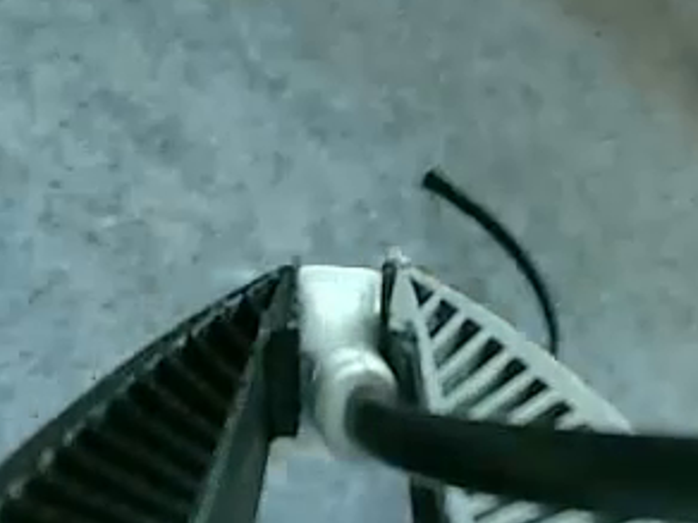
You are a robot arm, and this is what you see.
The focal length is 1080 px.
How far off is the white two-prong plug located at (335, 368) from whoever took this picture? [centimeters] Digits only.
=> 11.6
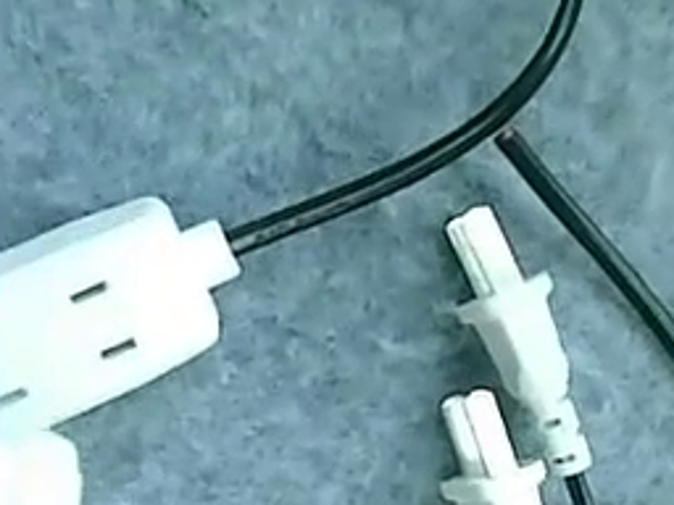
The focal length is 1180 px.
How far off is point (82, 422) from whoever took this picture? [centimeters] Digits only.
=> 23.6
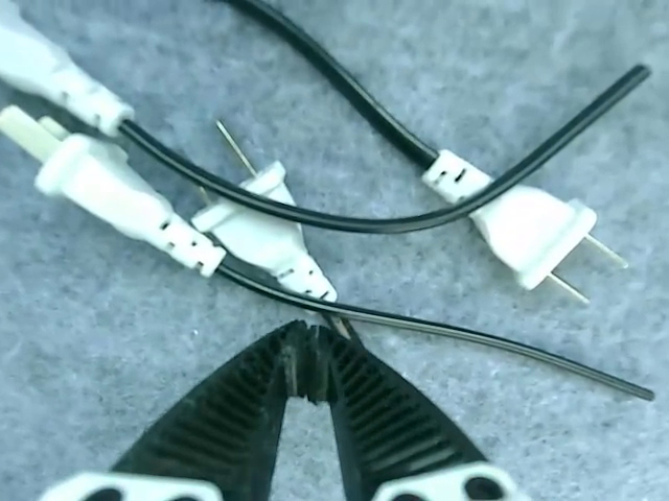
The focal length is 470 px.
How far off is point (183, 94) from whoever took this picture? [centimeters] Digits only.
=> 11.4
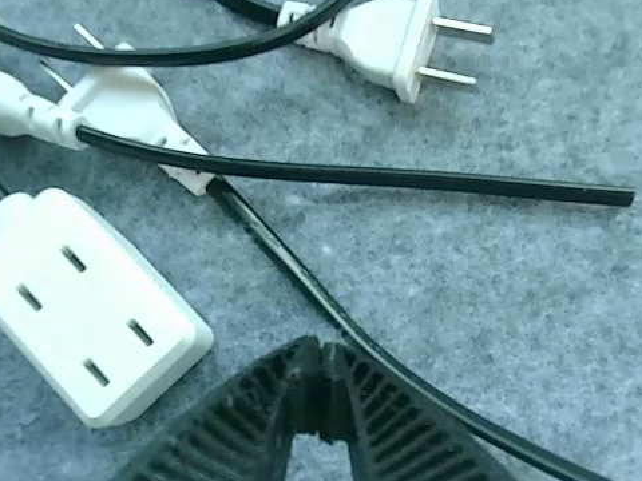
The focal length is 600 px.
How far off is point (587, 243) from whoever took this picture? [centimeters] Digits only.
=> 13.4
